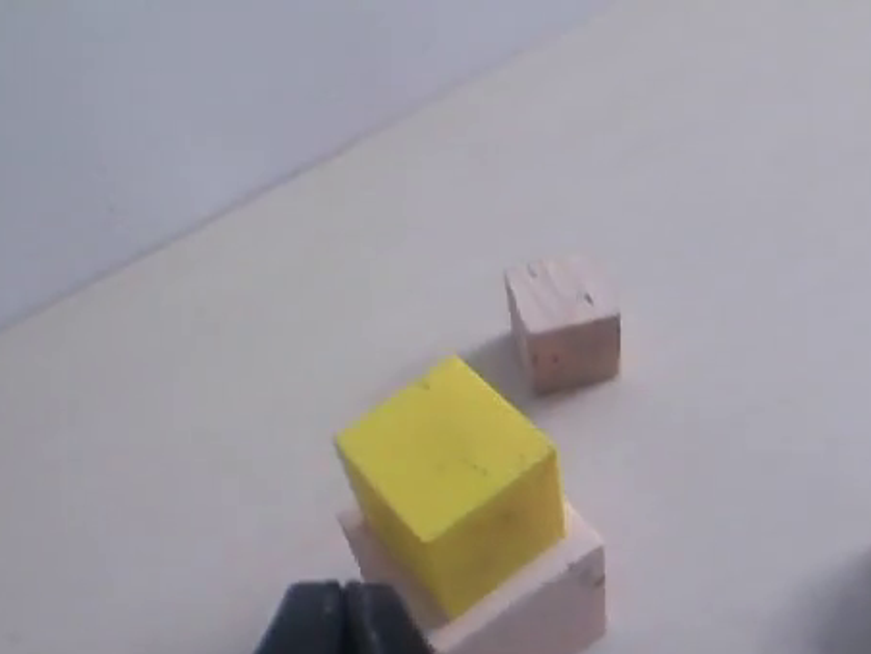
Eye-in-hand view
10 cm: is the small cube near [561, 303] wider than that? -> No.
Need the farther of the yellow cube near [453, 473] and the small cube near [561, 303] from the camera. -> small cube
